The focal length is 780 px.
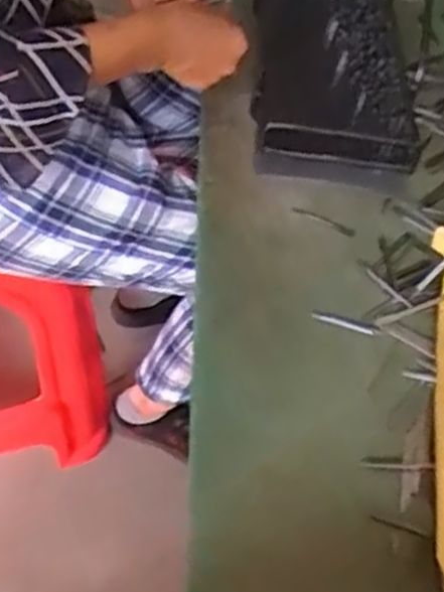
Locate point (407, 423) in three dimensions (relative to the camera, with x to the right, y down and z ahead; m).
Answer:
(0.145, 0.100, 0.611)

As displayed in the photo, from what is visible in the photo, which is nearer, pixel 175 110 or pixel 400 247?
pixel 400 247

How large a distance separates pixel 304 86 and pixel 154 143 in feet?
0.972

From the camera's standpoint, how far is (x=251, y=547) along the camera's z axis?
0.538 m

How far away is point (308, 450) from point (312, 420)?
0.026 metres

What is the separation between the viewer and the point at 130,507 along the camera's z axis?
1.078m

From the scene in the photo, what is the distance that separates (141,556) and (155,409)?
0.221 metres

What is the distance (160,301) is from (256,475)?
2.605 ft

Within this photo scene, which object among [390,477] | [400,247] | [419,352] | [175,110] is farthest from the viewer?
[175,110]

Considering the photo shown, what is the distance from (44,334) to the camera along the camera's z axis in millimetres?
1010

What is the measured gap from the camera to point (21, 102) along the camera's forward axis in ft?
2.194

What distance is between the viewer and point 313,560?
0.537 m

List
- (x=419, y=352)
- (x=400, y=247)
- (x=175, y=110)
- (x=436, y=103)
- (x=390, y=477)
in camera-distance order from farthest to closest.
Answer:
(x=175, y=110)
(x=436, y=103)
(x=400, y=247)
(x=419, y=352)
(x=390, y=477)

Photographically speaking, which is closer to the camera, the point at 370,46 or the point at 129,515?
the point at 370,46

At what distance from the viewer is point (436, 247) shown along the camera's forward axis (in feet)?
2.260

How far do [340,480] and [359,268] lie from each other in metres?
0.209

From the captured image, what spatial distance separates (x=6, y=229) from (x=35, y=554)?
49.5cm

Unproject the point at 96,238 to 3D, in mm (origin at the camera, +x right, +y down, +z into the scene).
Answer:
(-131, -60, 814)

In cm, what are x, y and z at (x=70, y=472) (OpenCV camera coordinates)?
(-22.5, 26.4, 115.4)

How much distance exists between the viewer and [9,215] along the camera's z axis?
79.1 cm

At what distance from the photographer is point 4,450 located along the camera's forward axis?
43.18 inches

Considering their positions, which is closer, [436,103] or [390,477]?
[390,477]

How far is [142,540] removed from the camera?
103.5 cm
